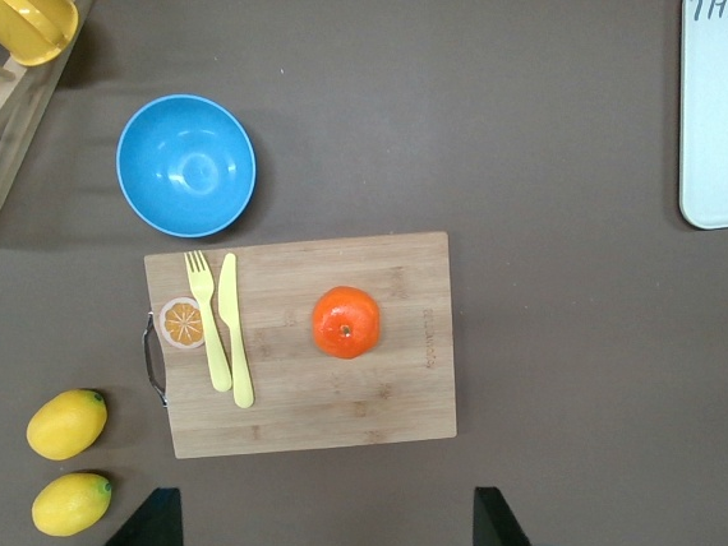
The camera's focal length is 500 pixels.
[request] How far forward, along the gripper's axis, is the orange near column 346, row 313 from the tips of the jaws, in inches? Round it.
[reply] 13 inches
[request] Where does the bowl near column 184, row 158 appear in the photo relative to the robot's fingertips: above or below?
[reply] above
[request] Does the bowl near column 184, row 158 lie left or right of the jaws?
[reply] left
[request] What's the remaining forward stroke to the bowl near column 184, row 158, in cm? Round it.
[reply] 36 centimetres
